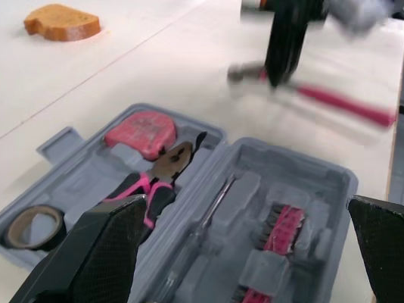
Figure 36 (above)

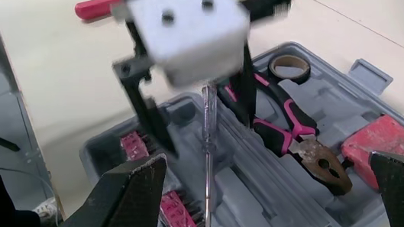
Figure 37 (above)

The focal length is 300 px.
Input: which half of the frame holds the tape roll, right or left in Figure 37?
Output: right
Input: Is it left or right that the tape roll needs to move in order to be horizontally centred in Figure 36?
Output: right
